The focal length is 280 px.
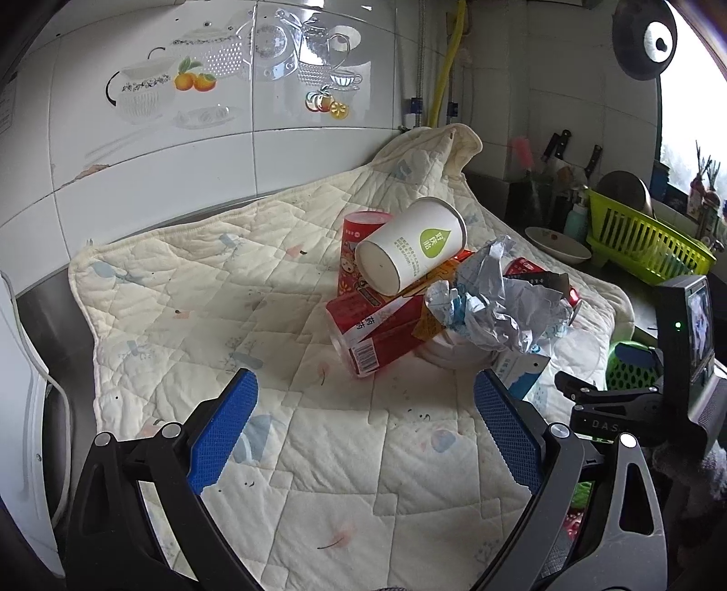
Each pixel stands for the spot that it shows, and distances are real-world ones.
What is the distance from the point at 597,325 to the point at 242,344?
1.603 ft

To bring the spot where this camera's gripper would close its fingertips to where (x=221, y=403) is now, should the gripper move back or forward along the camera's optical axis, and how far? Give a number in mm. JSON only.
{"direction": "back", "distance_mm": 49}

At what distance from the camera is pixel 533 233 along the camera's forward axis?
603 millimetres

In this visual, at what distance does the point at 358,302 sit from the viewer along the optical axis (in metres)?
0.24

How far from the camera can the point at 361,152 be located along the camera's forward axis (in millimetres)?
526

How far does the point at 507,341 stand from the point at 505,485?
0.381 feet

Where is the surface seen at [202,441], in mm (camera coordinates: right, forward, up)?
(-48, 64, -43)

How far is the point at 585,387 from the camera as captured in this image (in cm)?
16.2

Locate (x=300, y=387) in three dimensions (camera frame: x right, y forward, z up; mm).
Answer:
(-60, 242, -86)

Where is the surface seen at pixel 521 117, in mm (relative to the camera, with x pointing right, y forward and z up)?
(498, 662, 561)

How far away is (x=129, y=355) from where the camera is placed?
9.62 inches

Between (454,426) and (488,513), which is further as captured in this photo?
(454,426)

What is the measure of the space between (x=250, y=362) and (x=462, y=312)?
208mm

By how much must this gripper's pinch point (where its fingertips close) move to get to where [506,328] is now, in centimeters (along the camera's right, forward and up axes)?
(10.3, 5.5, 1.0)

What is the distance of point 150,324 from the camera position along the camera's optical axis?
0.30m

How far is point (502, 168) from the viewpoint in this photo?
0.70 metres

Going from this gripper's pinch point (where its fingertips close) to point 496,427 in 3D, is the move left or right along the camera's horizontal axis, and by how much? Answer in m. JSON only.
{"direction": "right", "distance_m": 0.048}

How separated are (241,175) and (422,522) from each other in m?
0.48

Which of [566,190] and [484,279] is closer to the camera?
[484,279]

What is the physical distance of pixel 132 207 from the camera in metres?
0.28

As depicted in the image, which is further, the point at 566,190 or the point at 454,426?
the point at 566,190

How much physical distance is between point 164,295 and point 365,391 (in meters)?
0.31

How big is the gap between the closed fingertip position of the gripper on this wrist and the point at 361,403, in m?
0.12

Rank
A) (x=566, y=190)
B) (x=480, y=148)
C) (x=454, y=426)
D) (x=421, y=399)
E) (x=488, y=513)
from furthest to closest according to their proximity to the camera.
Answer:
(x=566, y=190) → (x=480, y=148) → (x=421, y=399) → (x=454, y=426) → (x=488, y=513)

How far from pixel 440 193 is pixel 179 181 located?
496mm

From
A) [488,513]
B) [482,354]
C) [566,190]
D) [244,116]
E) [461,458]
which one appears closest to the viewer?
[488,513]

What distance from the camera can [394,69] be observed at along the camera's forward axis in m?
0.47
